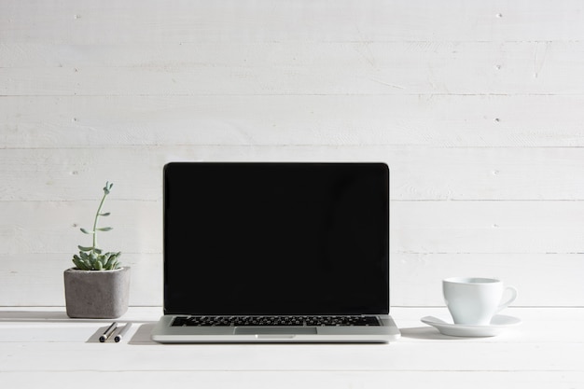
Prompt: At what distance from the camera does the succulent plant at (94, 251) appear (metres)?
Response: 1.46 metres

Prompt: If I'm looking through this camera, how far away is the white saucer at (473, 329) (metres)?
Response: 1.30 metres

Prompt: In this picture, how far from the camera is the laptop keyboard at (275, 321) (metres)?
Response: 1.36 metres

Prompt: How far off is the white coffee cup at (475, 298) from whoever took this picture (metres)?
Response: 1.33 metres

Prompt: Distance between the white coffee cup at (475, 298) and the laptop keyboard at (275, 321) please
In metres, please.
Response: 0.27 metres

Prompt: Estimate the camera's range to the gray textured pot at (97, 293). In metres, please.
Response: 1.43 metres

